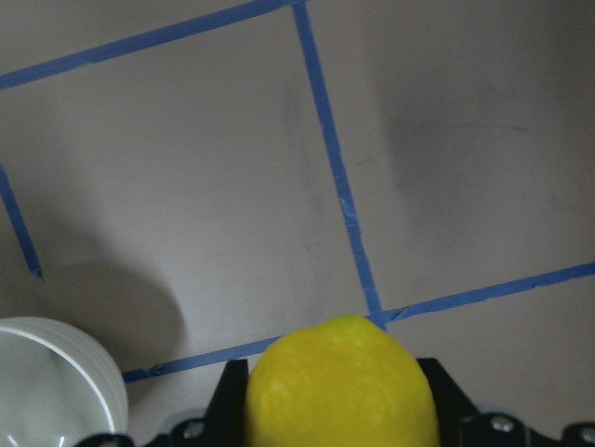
[INFO] distance from camera to the surface at (x=26, y=49): 30.4 cm
[INFO] the surface at (x=557, y=65)-the surface at (x=18, y=394) closer to camera: the surface at (x=557, y=65)
[INFO] the surface at (x=115, y=84) depth: 30.6 cm
[INFO] the surface at (x=364, y=161) depth from viewpoint: 31.1 cm
